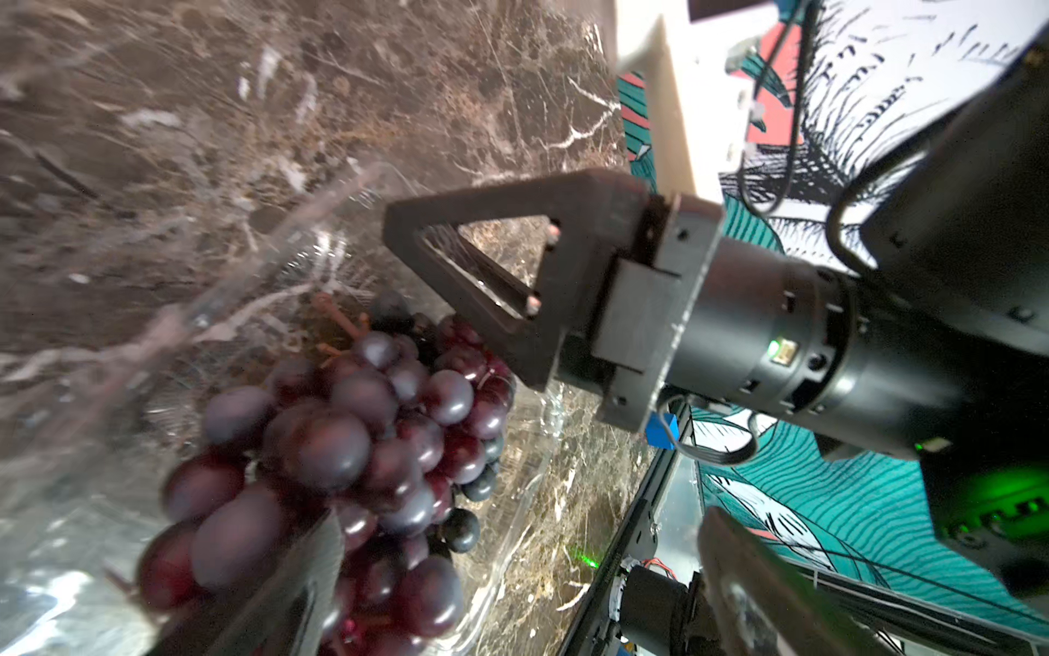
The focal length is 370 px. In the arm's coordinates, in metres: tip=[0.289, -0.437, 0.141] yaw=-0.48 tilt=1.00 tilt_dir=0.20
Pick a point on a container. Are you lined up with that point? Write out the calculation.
Container: pixel (104, 427)
Where the gripper would land, going straight down: (315, 450)
Offset right in the picture ≈ -0.067 m
Offset up in the picture ≈ 0.019 m
Picture right, in the arm's axes = (cos(yaw), sin(yaw)) = (cos(-0.48), sin(-0.48)) = (0.887, -0.462)
Picture up, in the arm's axes = (-sin(yaw), cos(yaw)) = (0.462, 0.887)
Move = offset right × picture right + offset up × picture up = -0.067 × (0.887, -0.462) + 0.019 × (0.462, 0.887) = (-0.051, 0.048) m
Target = tip + move = (0.289, -0.437) + (-0.051, 0.048) = (0.238, -0.389) m
Length of the move = √((-0.051)² + 0.048²) = 0.070 m
Lined up (within 0.02 m)? 0.070 ≥ 0.02, so no
